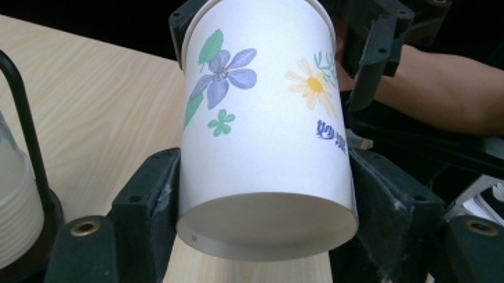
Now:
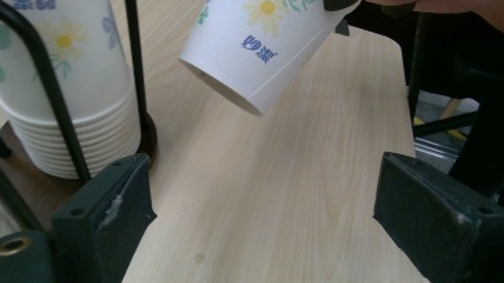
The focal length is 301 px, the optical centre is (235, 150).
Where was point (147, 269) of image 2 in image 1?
out of view
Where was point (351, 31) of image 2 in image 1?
hidden
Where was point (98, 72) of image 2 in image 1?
out of view
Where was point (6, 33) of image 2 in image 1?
out of view
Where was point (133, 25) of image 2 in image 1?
[24, 117]
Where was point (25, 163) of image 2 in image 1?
out of view
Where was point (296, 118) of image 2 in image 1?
hidden
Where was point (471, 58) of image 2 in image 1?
[359, 112]
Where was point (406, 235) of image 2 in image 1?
on the gripper
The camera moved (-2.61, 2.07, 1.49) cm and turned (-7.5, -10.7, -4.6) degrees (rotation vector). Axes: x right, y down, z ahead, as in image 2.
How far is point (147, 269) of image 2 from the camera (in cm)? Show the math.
Match in image 1: out of view, so can't triangulate
Depth ~ 17.5 cm
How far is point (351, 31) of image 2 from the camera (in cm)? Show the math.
Match in image 1: hidden, so can't triangulate
Depth ~ 43.5 cm
